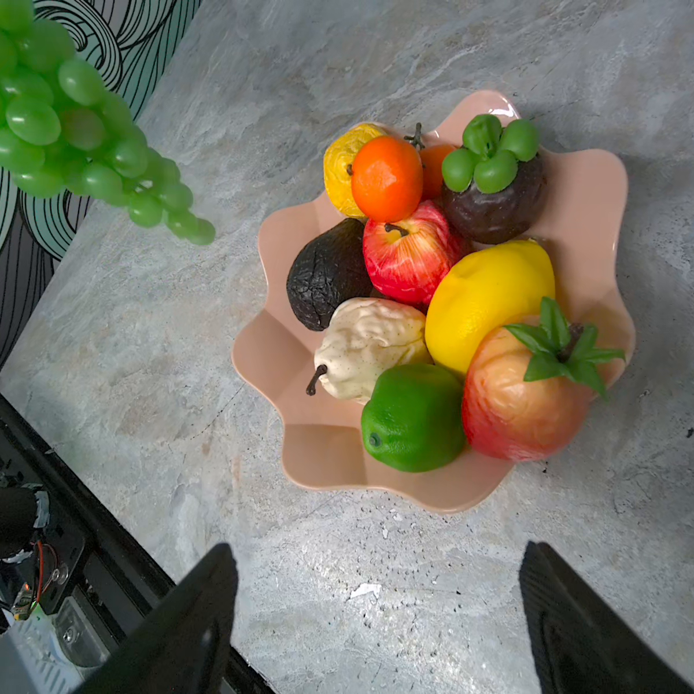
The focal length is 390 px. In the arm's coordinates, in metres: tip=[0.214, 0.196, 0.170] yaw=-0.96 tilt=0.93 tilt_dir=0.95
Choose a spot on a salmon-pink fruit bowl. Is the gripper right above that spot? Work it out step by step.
Salmon-pink fruit bowl: pixel (322, 451)
Spot straight below the gripper: (486, 533)
Offset right in the picture ~ -0.085 m
Offset up in the picture ~ 0.044 m
Picture right, in the arm's axes = (cos(yaw), sin(yaw)) = (cos(-0.96), sin(-0.96)) = (0.574, -0.819)
Picture up, in the arm's axes = (-sin(yaw), cos(yaw)) = (0.819, 0.574)
Move = offset right * picture right + offset up * picture up = -0.085 * (0.574, -0.819) + 0.044 * (0.819, 0.574) = (-0.013, 0.095) m
Target = tip + move = (0.214, 0.196) + (-0.013, 0.095) = (0.201, 0.291) m
Distance to move = sqrt((-0.013)**2 + 0.095**2) = 0.096 m
Lined up (within 0.02 m)? 0.096 >= 0.02, so no
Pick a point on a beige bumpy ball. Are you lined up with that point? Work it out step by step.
Beige bumpy ball: pixel (371, 349)
Spot straight below the gripper: (486, 533)
Offset right in the picture ~ -0.040 m
Offset up in the picture ~ 0.089 m
Picture right, in the arm's axes = (cos(yaw), sin(yaw)) = (cos(-0.96), sin(-0.96)) = (0.574, -0.819)
Picture up, in the arm's axes = (-sin(yaw), cos(yaw)) = (0.819, 0.574)
Move = offset right * picture right + offset up * picture up = -0.040 * (0.574, -0.819) + 0.089 * (0.819, 0.574) = (0.050, 0.084) m
Target = tip + move = (0.214, 0.196) + (0.050, 0.084) = (0.264, 0.280) m
Distance to move = sqrt(0.050**2 + 0.084**2) = 0.098 m
Lined up (within 0.02 m)? 0.098 >= 0.02, so no
